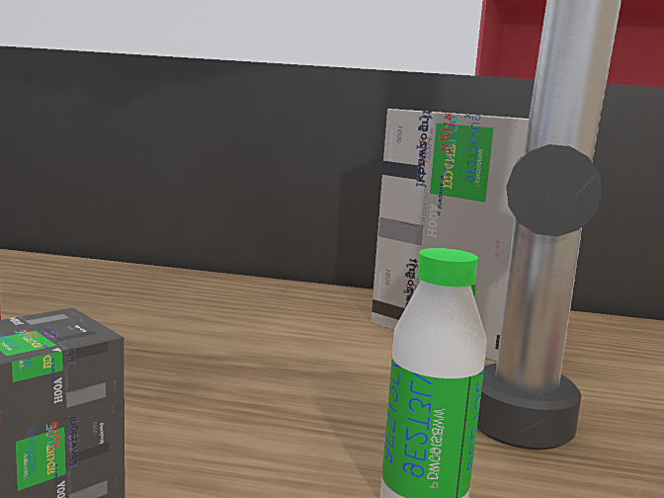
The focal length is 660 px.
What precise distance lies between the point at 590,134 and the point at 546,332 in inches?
5.12

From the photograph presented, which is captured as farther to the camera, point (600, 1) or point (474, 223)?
point (474, 223)

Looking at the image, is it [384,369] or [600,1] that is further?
[384,369]

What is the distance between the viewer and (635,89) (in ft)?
2.342

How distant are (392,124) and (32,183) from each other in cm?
51.6

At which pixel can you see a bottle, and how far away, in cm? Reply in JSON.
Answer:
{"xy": [435, 382], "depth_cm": 32.9}

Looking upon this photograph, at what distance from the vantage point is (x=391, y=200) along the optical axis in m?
0.635

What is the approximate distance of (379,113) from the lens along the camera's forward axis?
2.531ft

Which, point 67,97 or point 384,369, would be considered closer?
point 384,369

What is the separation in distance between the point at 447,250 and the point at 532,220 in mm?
88

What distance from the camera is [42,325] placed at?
13.37 inches

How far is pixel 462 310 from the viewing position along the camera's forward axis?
33.0 centimetres

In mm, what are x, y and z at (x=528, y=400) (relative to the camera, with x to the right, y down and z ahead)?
(129, 100, 428)

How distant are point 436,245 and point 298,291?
213 mm

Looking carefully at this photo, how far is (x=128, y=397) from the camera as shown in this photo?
478mm

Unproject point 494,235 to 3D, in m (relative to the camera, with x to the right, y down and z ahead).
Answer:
(0.142, -0.012, 0.570)

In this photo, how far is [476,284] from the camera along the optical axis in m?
0.587

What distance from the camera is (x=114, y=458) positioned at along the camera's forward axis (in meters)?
0.342
